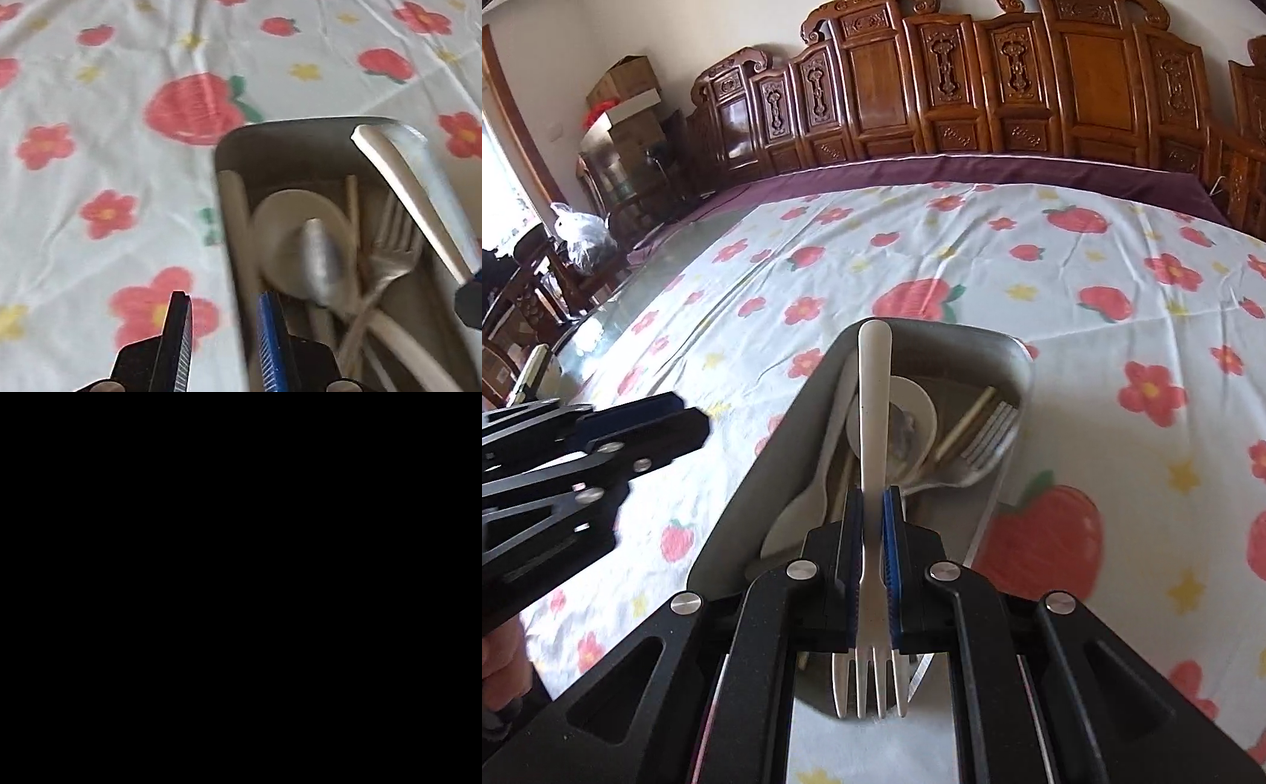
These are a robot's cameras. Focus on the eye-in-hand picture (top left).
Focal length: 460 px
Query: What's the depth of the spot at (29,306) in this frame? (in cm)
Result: 22.7 cm
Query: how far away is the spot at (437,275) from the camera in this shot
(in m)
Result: 0.241 m
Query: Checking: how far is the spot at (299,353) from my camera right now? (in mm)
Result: 96 mm
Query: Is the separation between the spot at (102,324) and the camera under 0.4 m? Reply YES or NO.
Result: YES
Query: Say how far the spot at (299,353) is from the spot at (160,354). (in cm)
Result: 3.0 cm
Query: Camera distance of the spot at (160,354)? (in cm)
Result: 9.4 cm
